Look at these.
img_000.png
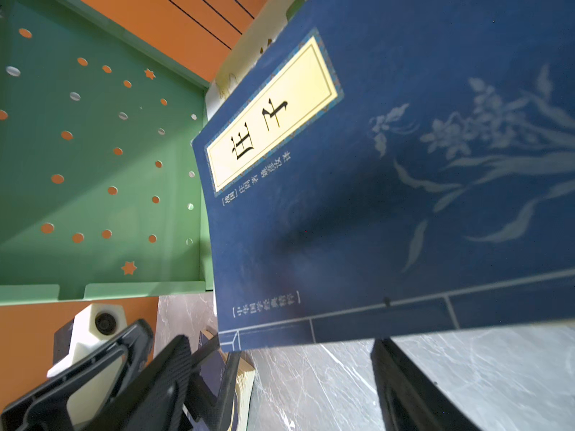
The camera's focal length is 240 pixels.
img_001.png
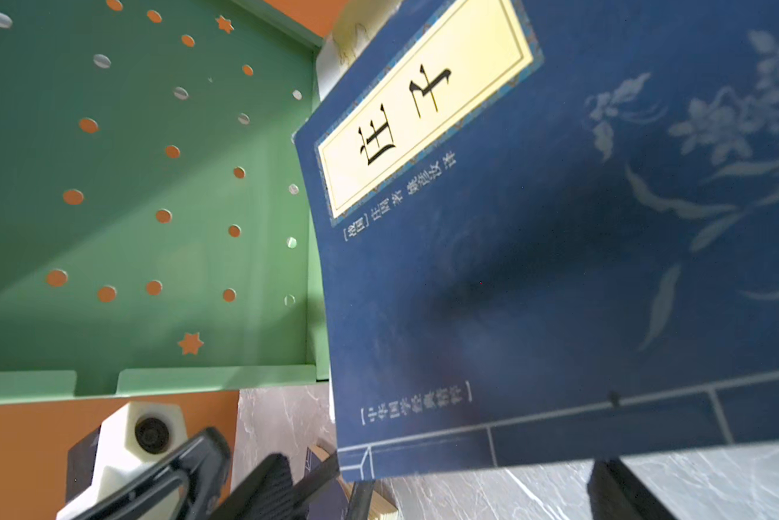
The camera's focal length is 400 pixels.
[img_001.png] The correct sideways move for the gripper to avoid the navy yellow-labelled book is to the left.
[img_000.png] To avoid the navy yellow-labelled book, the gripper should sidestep left.
